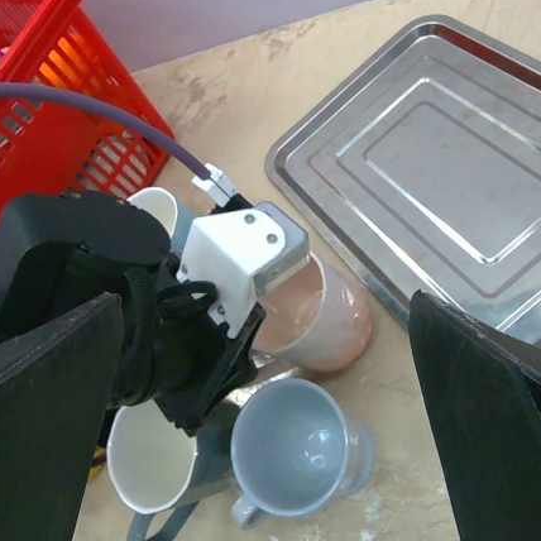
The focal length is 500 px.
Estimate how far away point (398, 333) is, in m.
0.42
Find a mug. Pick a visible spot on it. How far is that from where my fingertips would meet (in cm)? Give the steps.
Where the fingertips would meet: at (263, 305), depth ≈ 14.9 cm
Mug: at (301, 455), depth ≈ 38.6 cm
Ahead = object depth - fingertip depth = 38.6 - 14.9 = 23.7 cm
Right of the fingertips ≈ 2.7 cm
Down from the fingertips ≈ 14.6 cm
Straight-line distance = √(ahead² + right² + down²) = √(23.7² + 2.7² + 14.6²) = 28.0 cm
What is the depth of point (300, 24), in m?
0.65
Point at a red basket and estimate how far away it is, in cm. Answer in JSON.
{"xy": [20, 148], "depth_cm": 47.6}
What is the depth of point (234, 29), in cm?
68.5
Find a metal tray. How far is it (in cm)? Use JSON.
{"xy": [473, 177], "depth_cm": 45.0}
